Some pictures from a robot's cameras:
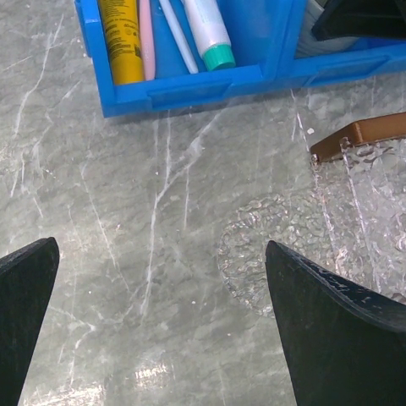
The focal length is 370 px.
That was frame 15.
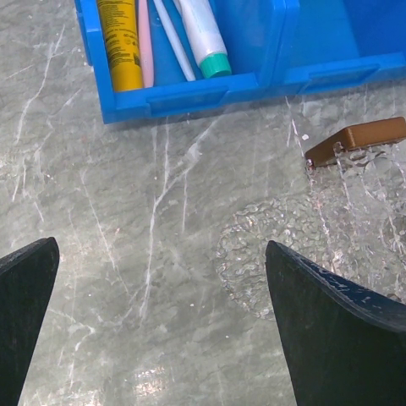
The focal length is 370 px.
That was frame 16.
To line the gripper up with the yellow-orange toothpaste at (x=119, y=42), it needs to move 4.8 centimeters left.
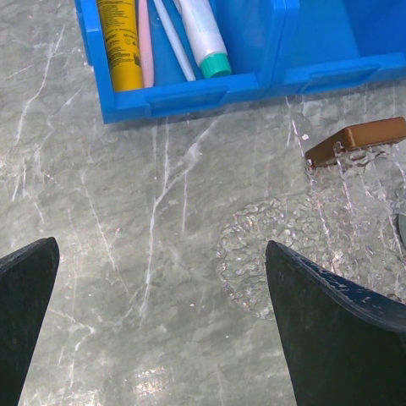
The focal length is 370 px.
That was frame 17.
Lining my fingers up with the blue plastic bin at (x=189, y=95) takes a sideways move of 1.7 centimeters right.
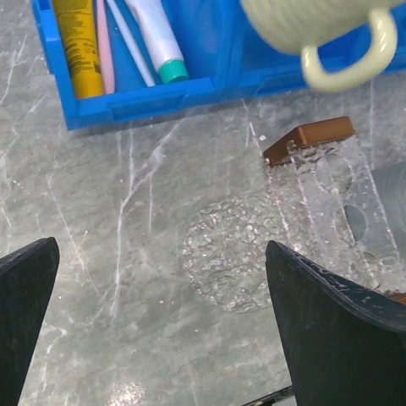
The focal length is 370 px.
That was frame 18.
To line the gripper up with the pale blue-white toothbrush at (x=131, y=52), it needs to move 4.2 centimeters left.
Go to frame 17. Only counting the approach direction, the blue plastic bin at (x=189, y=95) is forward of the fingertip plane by 19.6 centimeters.
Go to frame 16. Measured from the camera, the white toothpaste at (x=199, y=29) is 35.1 centimeters away.
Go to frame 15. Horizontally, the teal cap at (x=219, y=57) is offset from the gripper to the right.
